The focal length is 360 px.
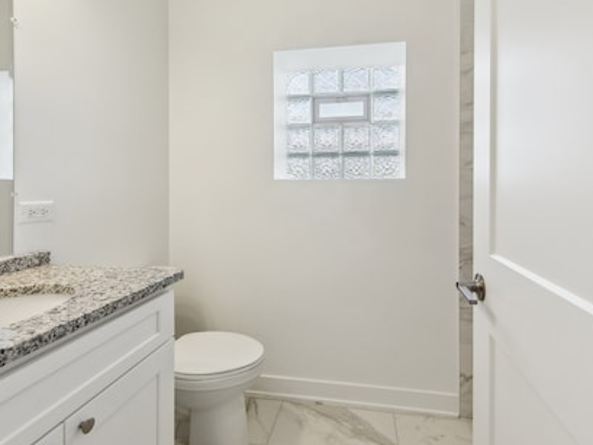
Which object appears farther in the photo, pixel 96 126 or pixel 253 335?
pixel 253 335

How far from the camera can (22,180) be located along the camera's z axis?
4.14 ft

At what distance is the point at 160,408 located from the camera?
1121 millimetres

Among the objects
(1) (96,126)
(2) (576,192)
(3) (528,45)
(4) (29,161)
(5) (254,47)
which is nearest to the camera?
(2) (576,192)

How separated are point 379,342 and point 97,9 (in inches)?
79.7

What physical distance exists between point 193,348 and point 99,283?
0.69m

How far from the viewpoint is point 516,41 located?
2.02ft

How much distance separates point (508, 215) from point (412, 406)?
1507 mm

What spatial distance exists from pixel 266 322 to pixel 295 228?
539 mm

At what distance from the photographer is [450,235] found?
176 centimetres

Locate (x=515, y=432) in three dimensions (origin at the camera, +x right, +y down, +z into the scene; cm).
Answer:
(42, 40, 71)

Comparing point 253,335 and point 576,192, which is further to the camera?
point 253,335

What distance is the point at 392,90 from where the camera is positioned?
1.83 m

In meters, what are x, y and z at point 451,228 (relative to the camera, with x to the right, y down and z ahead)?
(0.77, 0.02, 1.75)

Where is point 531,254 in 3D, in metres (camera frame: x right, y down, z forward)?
(0.40, 0.05, 0.60)

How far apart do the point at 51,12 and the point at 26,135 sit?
0.47 m

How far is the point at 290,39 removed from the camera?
181cm

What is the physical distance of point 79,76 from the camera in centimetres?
142

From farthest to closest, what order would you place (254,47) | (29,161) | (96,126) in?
(254,47) → (96,126) → (29,161)

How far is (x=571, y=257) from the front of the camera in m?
0.48

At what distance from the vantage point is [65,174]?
142 cm

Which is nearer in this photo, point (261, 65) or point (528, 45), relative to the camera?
point (528, 45)

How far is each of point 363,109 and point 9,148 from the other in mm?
1522
